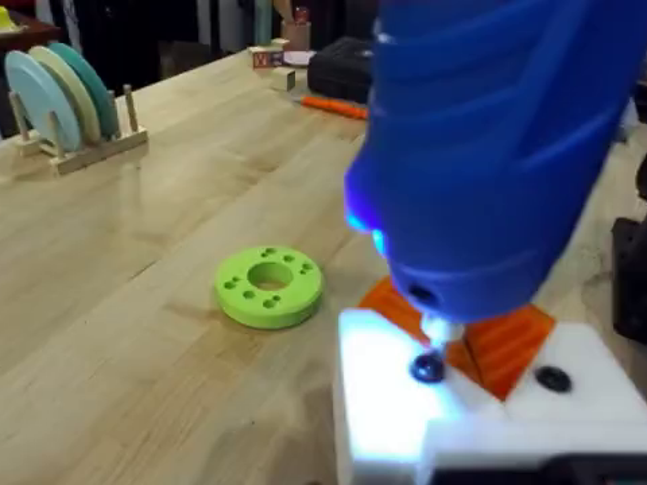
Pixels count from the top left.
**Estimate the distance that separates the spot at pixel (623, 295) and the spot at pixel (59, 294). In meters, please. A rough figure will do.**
I'd say 0.48 m.

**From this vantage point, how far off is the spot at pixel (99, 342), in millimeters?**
I'd say 362 mm.

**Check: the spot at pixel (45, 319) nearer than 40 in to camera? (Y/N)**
Y

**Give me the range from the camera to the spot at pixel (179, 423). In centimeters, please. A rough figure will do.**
Looks like 31 cm.

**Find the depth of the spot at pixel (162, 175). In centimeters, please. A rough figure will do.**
Somewhere near 57 cm.

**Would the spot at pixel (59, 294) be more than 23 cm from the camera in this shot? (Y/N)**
Y

